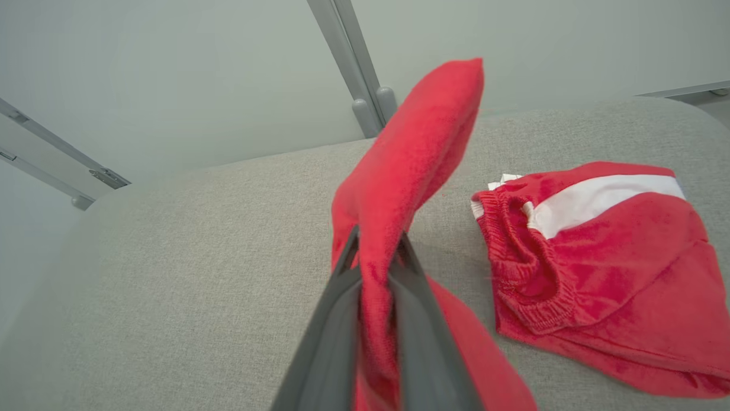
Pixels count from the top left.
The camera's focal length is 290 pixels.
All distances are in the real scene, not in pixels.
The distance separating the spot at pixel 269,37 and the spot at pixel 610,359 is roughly 66.9 cm.
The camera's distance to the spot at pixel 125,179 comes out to 102.3 cm.
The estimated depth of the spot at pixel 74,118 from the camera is 78.8 cm.
